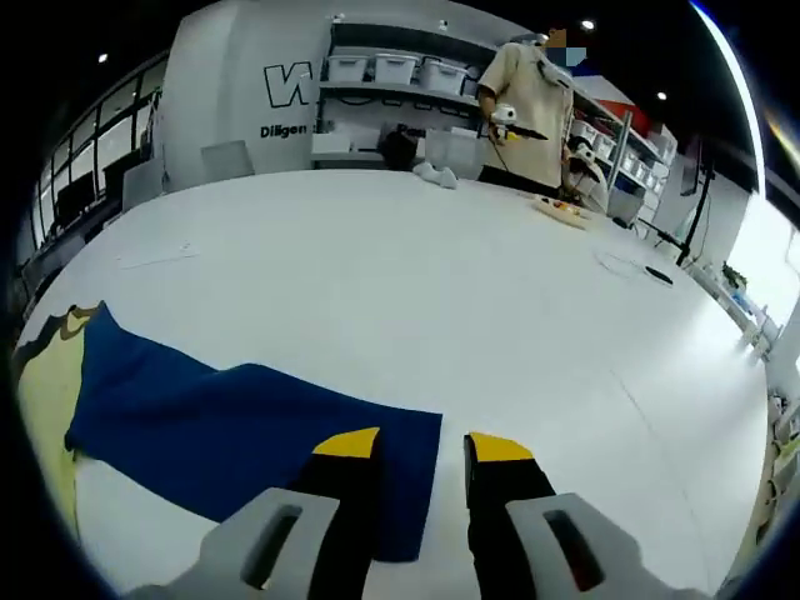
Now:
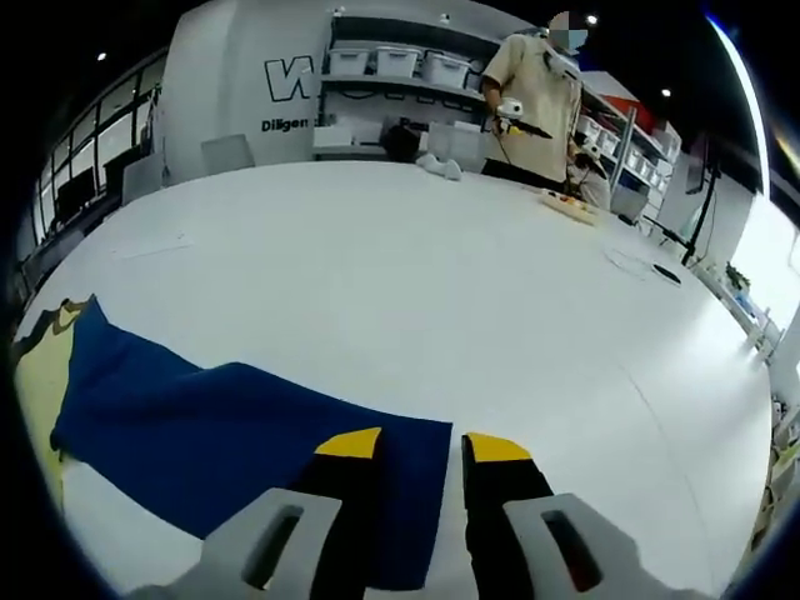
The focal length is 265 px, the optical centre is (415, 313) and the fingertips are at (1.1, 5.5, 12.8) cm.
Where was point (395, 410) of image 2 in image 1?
[396, 404]
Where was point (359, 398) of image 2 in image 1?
[363, 393]
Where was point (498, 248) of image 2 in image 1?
[490, 255]
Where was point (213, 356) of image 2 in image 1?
[225, 358]
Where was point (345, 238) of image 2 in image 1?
[346, 247]
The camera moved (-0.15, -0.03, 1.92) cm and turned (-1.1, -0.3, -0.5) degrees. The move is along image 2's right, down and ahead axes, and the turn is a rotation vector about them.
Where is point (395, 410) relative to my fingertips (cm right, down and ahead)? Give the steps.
Same point in image 1: (396, 404)
Lens distortion: small
Without the rotation = (396, 404) rotated by (1.1, 0.3, 0.5) degrees = (397, 398)
Parallax in y = 398 - 410 = -12 px
Pixels from centre = 398 - 313 = 85 px
Depth = (focal length * move down - pixels from centre * move ahead) / parallax = (265 * (-0.03) - 85 * 1.92) / (-12) = (-7.95 - 163.2) / (-12) = -171.15 / (-12) = 14.3 cm
Right of the camera ~ -1.1 cm
Down from the camera ~ 5.5 cm
Offset = (right, down, depth) - fingertips = (-1.1, 5.5, 14.3) - (1.1, 5.5, 12.8) = (-2.2, 0.0, 1.5) cm
Would closing now pinch that exact spot? maybe
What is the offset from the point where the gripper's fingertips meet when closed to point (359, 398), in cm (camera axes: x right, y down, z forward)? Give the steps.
Same point in image 1: (363, 393)
Lens distortion: small
Without the rotation = (363, 393) rotated by (1.1, 0.3, 0.5) degrees = (364, 387)
Parallax in y = 387 - 398 = -11 px
Pixels from centre = 387 - 313 = 74 px
Depth = (focal length * move down - pixels from centre * move ahead) / parallax = (265 * (-0.03) - 74 * 1.92) / (-11) = (-7.95 - 142.08) / (-11) = -150.03 / (-11) = 13.6 cm
Right of the camera ~ -3.1 cm
Down from the camera ~ 4.6 cm
Offset = (right, down, depth) - fingertips = (-3.1, 4.6, 13.6) - (1.1, 5.5, 12.8) = (-4.2, -0.9, 0.8) cm
Would closing now pinch that exact spot? maybe
